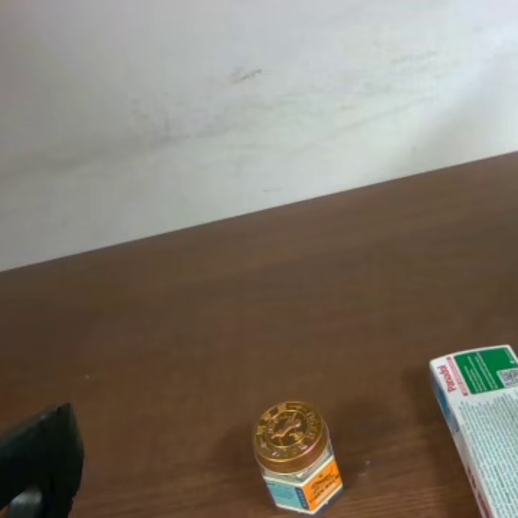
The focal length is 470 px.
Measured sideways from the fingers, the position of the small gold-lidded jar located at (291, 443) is 1 centimeter left.
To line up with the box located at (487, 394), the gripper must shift right.
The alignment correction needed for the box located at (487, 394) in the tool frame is 10 centimeters right and 11 centimeters down.
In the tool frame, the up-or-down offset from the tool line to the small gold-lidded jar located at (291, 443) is 11 centimeters down.
